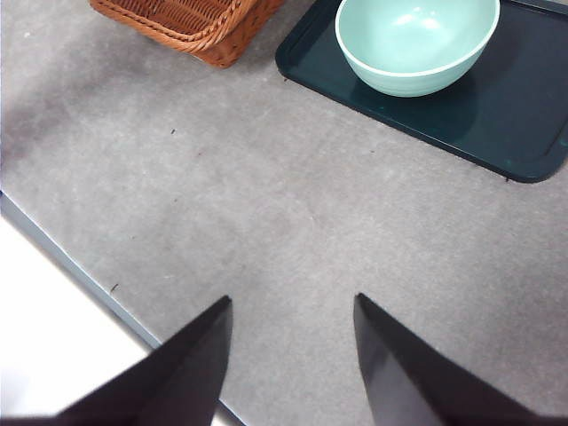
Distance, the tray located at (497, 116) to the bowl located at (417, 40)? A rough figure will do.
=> about 10 cm
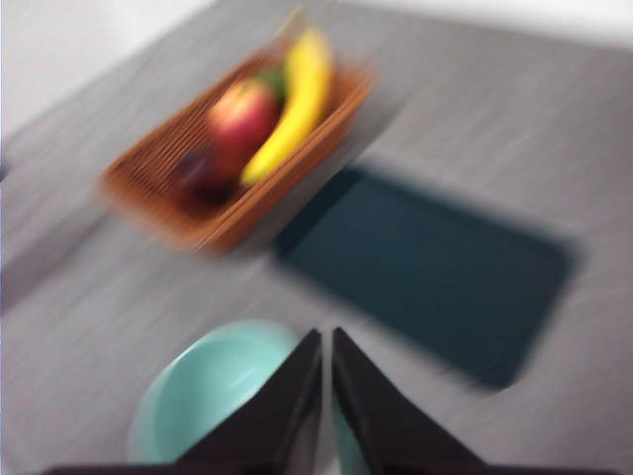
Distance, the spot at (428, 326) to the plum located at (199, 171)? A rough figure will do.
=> about 29 cm
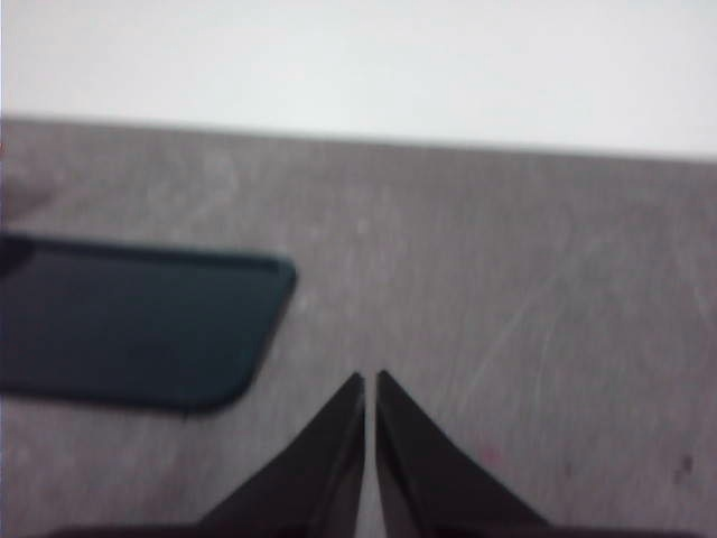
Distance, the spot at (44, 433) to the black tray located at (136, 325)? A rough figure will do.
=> about 9 cm
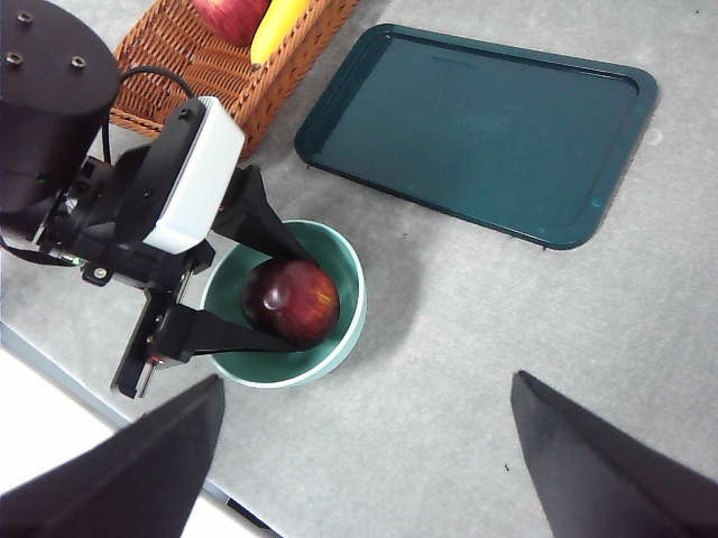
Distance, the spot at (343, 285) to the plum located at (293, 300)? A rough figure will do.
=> about 6 cm
